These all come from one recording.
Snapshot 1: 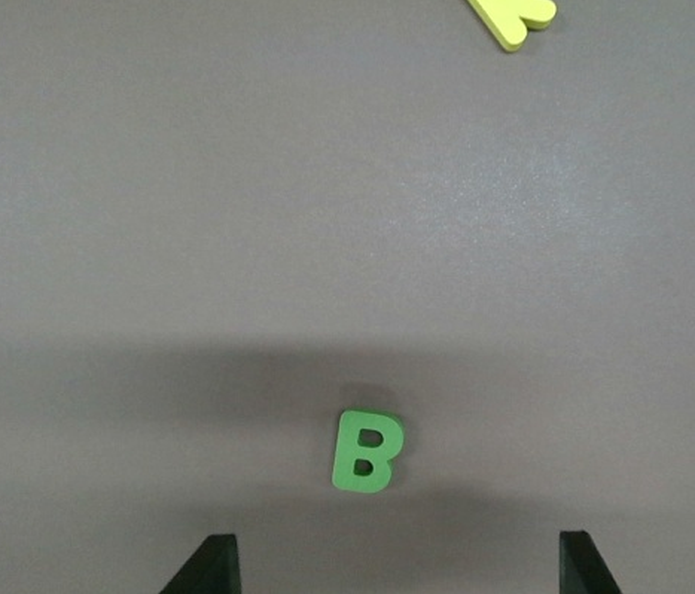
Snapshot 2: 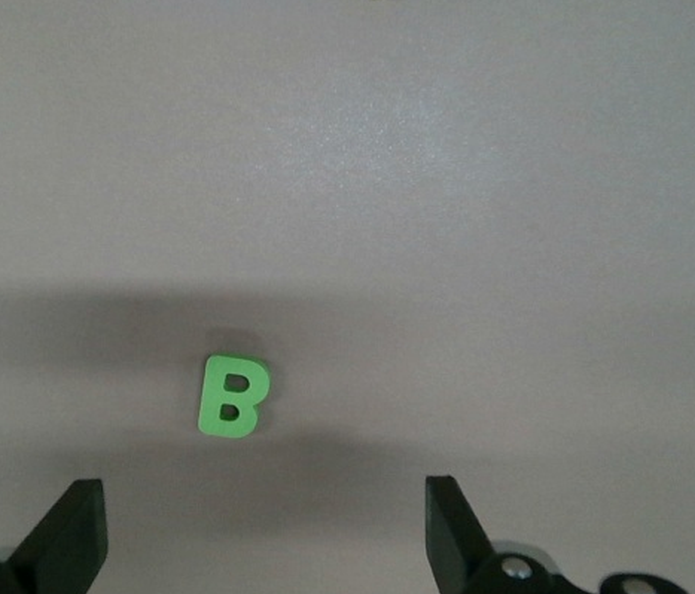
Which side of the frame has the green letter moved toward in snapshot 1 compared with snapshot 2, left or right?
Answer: right
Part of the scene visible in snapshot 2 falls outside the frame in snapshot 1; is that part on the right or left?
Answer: right
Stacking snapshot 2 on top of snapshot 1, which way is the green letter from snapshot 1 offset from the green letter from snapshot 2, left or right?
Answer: right
